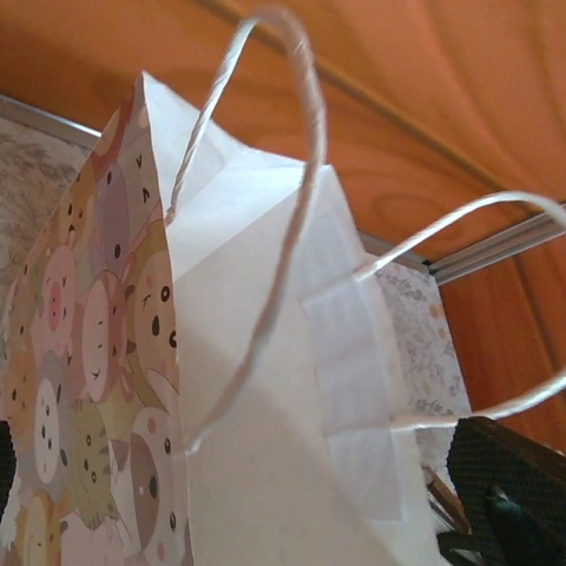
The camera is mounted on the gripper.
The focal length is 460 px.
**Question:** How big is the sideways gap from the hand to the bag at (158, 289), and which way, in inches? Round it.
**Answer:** 1 in left.

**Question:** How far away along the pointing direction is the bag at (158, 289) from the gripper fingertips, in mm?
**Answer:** 63 mm.

